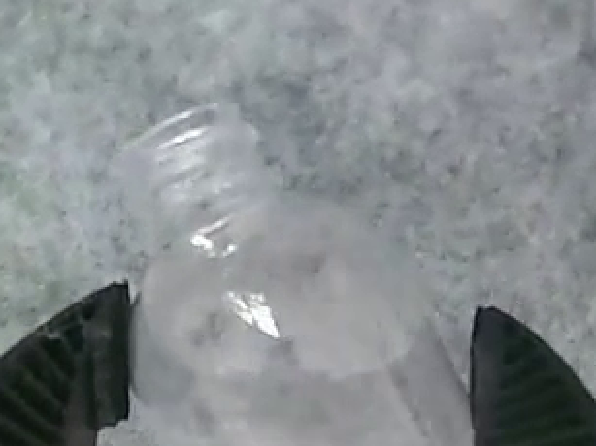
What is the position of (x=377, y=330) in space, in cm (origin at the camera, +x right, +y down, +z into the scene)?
(1.2, 1.6, 13.1)

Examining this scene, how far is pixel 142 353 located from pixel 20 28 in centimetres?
5.1

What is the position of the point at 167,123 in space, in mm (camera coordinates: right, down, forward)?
(-20, -15, 134)

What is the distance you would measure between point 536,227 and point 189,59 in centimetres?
6.5

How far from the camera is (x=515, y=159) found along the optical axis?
5.73 inches

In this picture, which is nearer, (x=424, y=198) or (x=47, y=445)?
(x=47, y=445)

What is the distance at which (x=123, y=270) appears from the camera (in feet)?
0.451

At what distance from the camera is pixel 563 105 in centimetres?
14.3

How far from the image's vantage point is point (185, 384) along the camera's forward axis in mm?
128

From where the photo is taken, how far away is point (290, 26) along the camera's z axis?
0.133 m

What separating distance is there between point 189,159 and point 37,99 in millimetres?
25

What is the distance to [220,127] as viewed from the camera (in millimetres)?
136

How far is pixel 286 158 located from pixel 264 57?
16 millimetres

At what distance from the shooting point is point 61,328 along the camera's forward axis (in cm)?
11.9

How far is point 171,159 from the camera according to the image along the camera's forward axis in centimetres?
13.5

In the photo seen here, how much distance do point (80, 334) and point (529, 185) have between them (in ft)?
0.251

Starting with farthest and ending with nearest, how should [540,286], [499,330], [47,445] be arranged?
[540,286]
[499,330]
[47,445]

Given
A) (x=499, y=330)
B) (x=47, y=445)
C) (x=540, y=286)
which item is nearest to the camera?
(x=47, y=445)

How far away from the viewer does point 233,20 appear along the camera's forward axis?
0.131 meters

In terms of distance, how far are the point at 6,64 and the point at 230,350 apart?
2.11 inches

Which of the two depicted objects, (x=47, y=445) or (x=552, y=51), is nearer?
(x=47, y=445)

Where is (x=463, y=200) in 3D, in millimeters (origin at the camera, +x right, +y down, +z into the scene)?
(27, -4, 146)

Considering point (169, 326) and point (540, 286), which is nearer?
point (169, 326)
